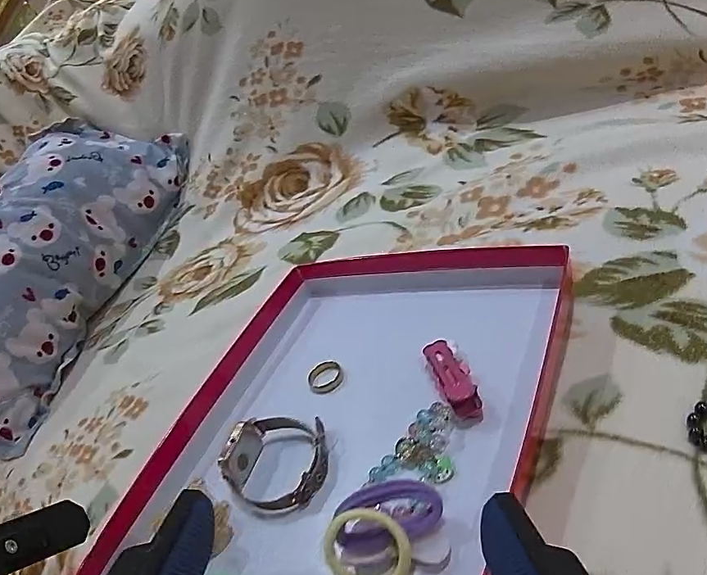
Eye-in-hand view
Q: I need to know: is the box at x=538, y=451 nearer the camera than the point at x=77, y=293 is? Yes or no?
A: Yes.
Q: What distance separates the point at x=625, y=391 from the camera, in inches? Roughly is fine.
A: Approximately 9 in.
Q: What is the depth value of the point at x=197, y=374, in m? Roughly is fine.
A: About 0.42 m from the camera.
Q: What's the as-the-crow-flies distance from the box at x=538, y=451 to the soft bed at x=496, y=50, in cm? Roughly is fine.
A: roughly 43 cm
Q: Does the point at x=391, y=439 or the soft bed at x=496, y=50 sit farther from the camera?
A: The soft bed at x=496, y=50 is the more distant one.
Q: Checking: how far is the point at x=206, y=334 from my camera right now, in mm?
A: 474 mm, roughly.
